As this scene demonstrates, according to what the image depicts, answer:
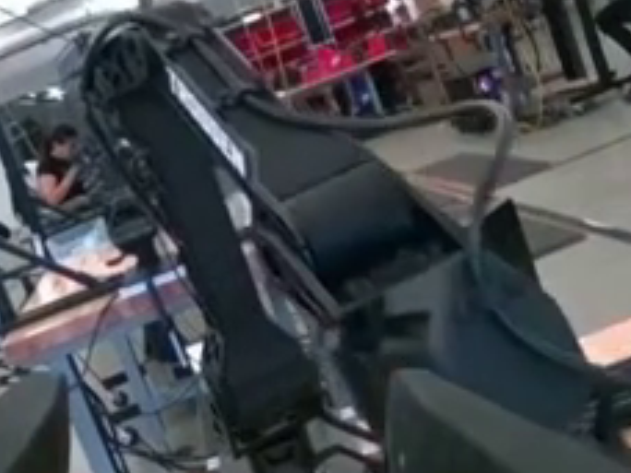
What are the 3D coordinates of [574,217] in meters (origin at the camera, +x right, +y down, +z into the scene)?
(1.120, -0.084, 4.240)

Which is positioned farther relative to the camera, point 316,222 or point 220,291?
point 220,291

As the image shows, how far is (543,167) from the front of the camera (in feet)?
17.492

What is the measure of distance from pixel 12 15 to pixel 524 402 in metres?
4.970

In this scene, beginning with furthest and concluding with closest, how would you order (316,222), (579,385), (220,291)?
(220,291)
(316,222)
(579,385)

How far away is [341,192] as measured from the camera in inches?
17.00

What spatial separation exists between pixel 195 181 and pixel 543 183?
4535 millimetres

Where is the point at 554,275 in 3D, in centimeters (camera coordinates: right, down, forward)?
(88.7, 14.9, 361.6)

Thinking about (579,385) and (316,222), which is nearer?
(579,385)

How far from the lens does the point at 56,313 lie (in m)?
1.980

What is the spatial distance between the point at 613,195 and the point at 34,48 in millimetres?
3112

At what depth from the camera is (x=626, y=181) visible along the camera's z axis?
4.538m

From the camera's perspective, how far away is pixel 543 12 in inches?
233.59

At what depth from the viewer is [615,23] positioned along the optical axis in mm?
5786

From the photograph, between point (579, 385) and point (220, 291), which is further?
point (220, 291)

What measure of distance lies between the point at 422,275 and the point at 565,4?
19.423 ft

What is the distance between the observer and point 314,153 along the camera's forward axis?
0.459 meters

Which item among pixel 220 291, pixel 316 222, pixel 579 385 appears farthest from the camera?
pixel 220 291

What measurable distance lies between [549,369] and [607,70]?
19.553ft

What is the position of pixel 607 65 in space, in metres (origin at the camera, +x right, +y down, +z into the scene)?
(1.778, -1.070, 5.998)

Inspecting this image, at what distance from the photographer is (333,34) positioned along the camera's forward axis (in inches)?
227.20

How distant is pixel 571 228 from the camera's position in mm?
4169

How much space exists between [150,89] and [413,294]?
307 mm
